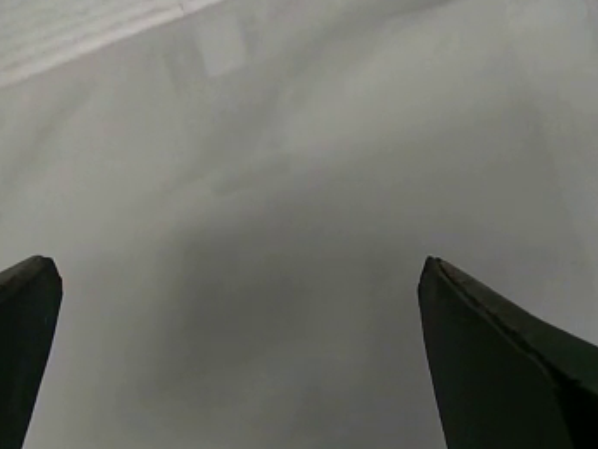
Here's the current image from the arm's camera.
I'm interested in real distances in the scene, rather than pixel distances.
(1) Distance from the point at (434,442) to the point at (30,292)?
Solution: Close to 14.9 cm.
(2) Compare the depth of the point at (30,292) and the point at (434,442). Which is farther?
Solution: The point at (434,442) is more distant.
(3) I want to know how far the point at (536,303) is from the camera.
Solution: Looks like 22.2 cm.
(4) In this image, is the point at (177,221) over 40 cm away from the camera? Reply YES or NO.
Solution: NO
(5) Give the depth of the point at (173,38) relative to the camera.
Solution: Roughly 20.5 cm from the viewpoint.
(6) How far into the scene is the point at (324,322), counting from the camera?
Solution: 22.0 cm from the camera.
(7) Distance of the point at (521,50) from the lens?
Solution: The point at (521,50) sits about 21.0 cm away.
